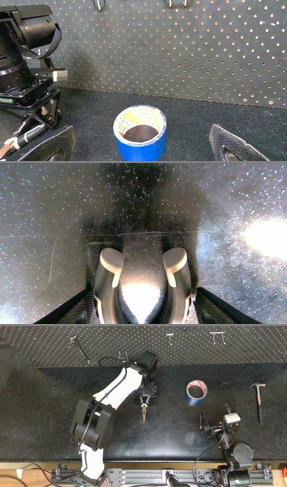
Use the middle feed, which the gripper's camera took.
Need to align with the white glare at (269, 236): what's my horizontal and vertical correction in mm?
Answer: right 75, then up 41
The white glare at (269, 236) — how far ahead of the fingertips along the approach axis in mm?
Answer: 13
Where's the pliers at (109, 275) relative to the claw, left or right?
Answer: left
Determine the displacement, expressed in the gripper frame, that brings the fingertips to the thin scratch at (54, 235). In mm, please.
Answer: left 46, then up 45, then back 2
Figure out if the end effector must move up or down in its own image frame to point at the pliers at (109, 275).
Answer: up
